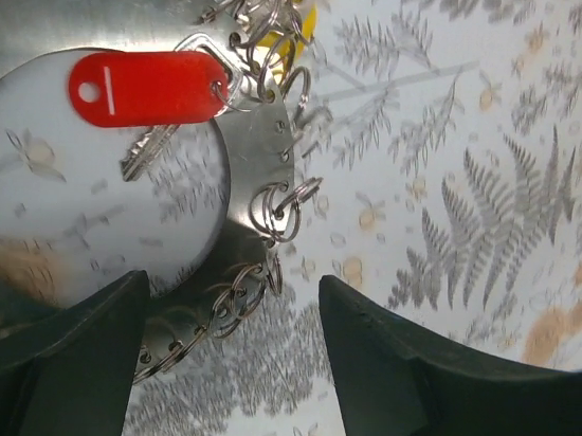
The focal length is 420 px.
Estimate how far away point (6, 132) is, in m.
0.122
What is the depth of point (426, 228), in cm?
20.8
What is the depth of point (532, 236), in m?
0.250
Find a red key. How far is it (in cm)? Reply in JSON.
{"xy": [120, 90], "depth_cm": 12.7}
